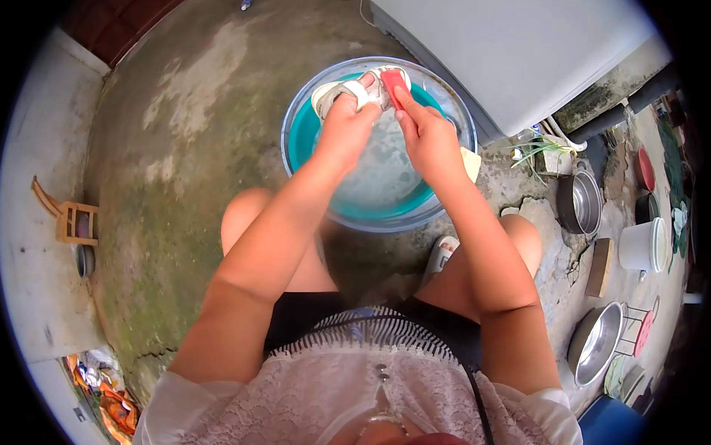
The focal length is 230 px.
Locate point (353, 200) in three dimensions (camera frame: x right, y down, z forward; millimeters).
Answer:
(-5, -51, 538)

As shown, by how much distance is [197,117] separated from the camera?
2.904ft

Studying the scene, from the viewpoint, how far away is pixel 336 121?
276 millimetres

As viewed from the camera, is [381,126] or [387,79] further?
[381,126]

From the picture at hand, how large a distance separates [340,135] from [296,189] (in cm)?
8.7

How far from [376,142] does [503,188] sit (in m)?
0.603

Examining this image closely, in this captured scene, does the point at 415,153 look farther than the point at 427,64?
No

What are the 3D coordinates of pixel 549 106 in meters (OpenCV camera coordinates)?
(0.700, -0.415, 0.539)

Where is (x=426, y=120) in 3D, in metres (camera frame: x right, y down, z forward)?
(0.091, -0.130, 0.268)

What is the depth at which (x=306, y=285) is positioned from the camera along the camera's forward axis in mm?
394

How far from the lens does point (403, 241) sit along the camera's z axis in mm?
801

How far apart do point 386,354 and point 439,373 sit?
66 millimetres

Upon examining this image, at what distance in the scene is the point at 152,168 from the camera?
87.4cm

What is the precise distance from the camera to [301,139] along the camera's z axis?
1.548 feet

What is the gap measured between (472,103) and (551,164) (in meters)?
0.492

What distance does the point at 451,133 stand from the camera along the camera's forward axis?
27.9 cm

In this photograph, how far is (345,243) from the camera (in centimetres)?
79.8

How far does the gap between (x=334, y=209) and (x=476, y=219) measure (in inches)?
13.52

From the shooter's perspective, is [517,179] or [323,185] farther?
[517,179]

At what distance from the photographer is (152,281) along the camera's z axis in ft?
2.672

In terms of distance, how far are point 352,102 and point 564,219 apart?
1.107 meters

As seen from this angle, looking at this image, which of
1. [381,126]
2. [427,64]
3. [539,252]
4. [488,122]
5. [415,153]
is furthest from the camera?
[427,64]

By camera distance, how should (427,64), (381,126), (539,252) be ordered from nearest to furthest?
(539,252) → (381,126) → (427,64)
